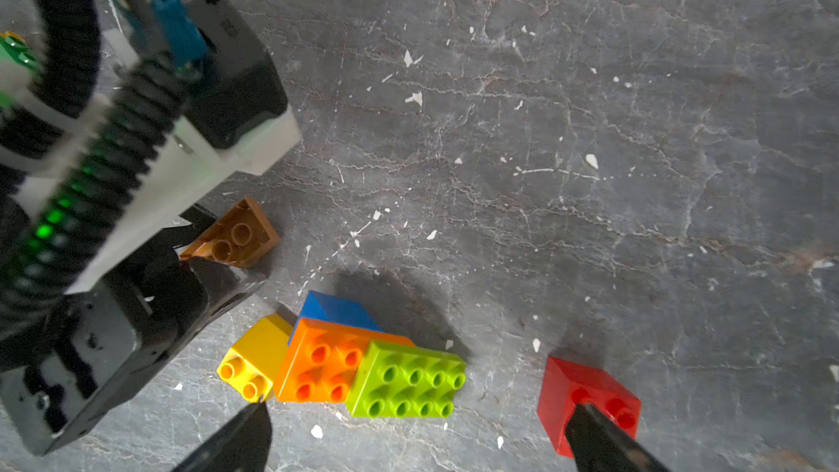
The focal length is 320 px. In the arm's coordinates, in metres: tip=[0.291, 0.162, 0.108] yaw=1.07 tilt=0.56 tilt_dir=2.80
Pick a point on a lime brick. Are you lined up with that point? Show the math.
Lime brick: pixel (409, 381)
Where the gripper would land: (442, 348)
Offset right in the picture ≈ -0.015 m
Offset up in the picture ≈ -0.010 m
Picture right, in the arm's axes = (cos(yaw), sin(yaw)) = (cos(1.07), sin(1.07)) = (0.480, 0.877)
Picture up, in the arm's axes = (-sin(yaw), cos(yaw)) = (-0.877, 0.480)
Move = offset right * picture right + offset up * picture up = -0.015 * (0.480, 0.877) + (-0.010) * (-0.877, 0.480) = (0.002, -0.018) m
New position = tip + move = (0.291, 0.162) + (0.002, -0.018) = (0.293, 0.144) m
Length of the move = sqrt(0.002^2 + (-0.018)^2) = 0.018 m
Lined up (within 0.02 m)? 0.018 < 0.02, so yes
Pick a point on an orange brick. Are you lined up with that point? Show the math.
Orange brick: pixel (316, 375)
Where the gripper would land: (442, 348)
Offset right in the picture ≈ -0.053 m
Offset up in the picture ≈ -0.003 m
Picture right, in the arm's axes = (cos(yaw), sin(yaw)) = (cos(1.07), sin(1.07)) = (0.480, 0.877)
Picture up, in the arm's axes = (-sin(yaw), cos(yaw)) = (-0.877, 0.480)
Move = offset right * picture right + offset up * picture up = -0.053 * (0.480, 0.877) + (-0.003) * (-0.877, 0.480) = (-0.023, -0.048) m
New position = tip + move = (0.291, 0.162) + (-0.023, -0.048) = (0.268, 0.114) m
Length of the move = sqrt((-0.023)^2 + (-0.048)^2) = 0.053 m
Lined up (within 0.02 m)? 0.053 >= 0.02, so no
